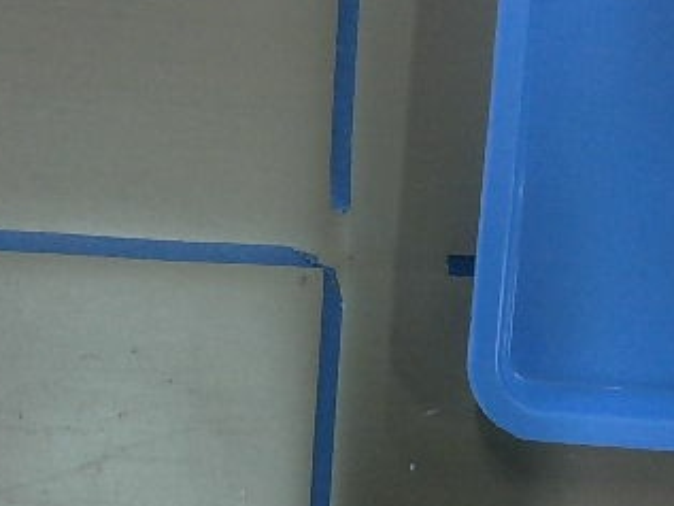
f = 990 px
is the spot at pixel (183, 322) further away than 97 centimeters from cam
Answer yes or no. No.
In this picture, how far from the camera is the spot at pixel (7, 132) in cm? 48.5 centimeters.
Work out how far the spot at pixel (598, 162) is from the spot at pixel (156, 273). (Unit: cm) 22.5 centimeters.
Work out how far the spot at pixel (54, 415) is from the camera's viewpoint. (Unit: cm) 48.9 centimeters.
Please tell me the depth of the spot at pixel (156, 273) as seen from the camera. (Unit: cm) 48.8 centimeters.
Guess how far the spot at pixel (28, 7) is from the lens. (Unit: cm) 48.3 centimeters.
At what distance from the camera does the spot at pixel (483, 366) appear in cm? 45.8 centimeters.
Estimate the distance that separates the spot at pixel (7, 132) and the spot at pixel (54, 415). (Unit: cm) 14.1 centimeters.
